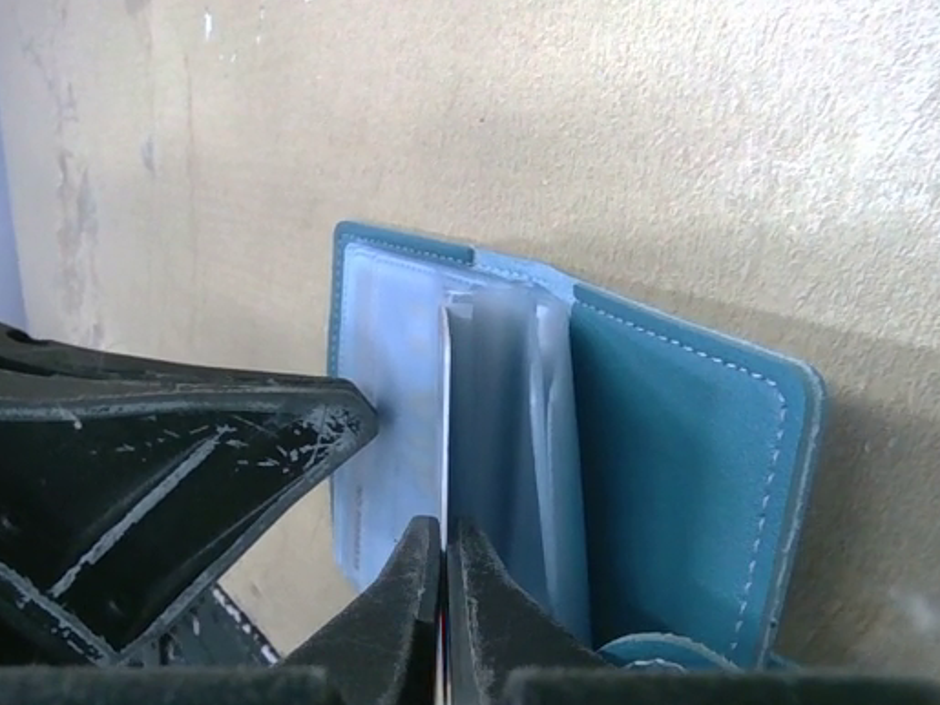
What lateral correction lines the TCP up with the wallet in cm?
right by 2.8

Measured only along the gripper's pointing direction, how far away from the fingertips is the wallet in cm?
1.4

